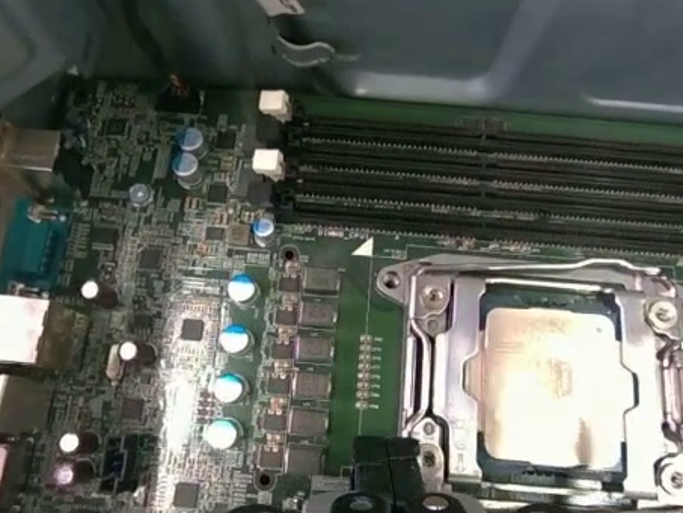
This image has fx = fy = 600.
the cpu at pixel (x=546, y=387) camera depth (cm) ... 17.1
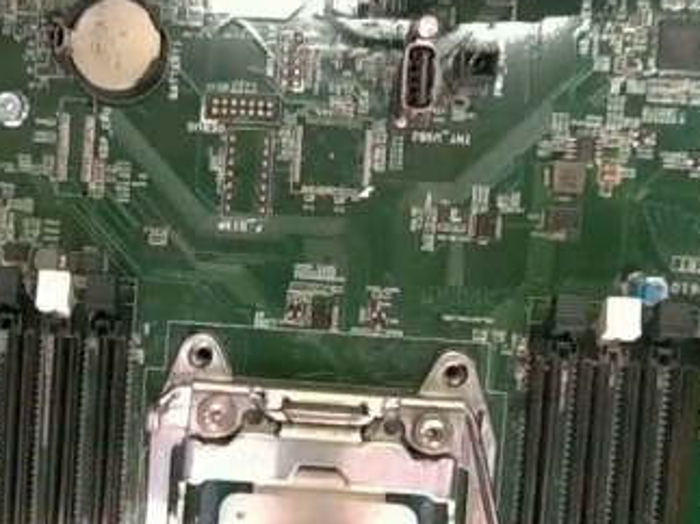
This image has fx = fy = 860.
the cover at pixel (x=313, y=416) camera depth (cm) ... 18.3
